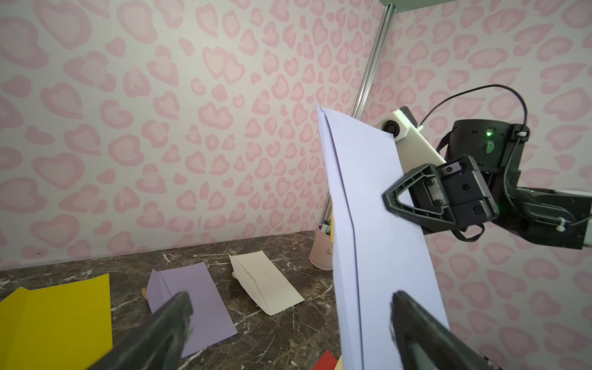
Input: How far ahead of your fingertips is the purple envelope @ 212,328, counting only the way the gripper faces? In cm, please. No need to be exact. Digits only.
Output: 18
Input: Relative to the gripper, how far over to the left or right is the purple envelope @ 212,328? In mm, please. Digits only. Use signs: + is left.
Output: 150
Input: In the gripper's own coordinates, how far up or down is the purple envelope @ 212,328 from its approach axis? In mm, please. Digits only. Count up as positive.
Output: -332
